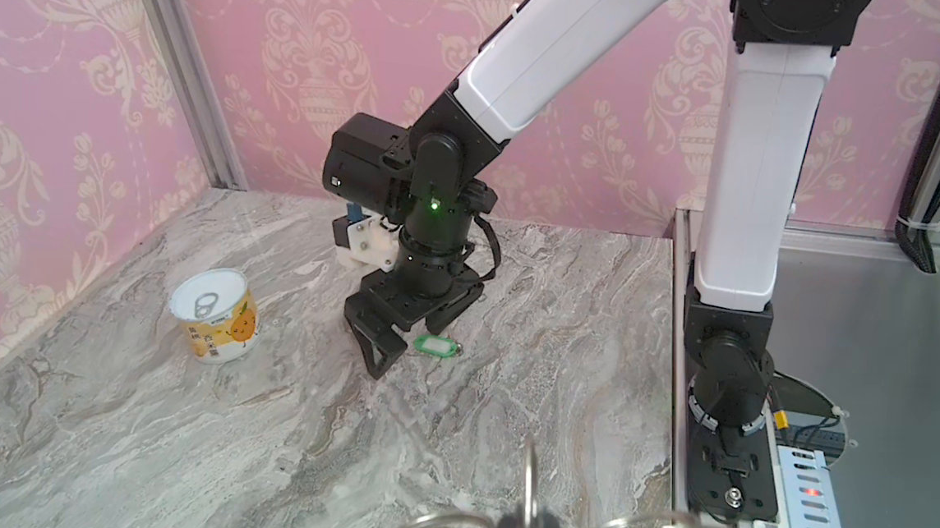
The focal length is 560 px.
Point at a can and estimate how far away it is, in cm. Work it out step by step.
Position in the image: (210, 301)
Edge pixels: (198, 274), (238, 355)
Apparent size = sqrt((238 - 198)^2 + (355 - 274)^2) = 90 px
Physical size ≈ 9.2 cm
Depth = focal length * physical size / apparent size = 560 * 9.2 / 90 = 57.2 cm
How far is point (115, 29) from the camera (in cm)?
71.6
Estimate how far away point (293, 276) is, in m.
0.697
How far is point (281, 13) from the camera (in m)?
0.758
